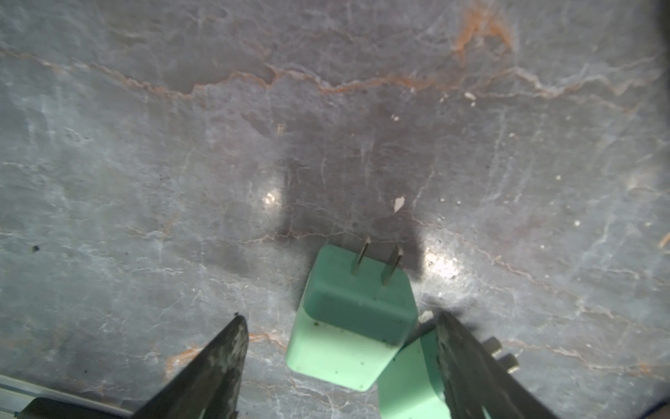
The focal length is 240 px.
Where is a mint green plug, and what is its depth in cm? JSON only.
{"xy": [341, 348], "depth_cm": 8.8}
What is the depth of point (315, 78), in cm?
8.0
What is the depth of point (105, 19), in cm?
7.7
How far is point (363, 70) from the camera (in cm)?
7.8
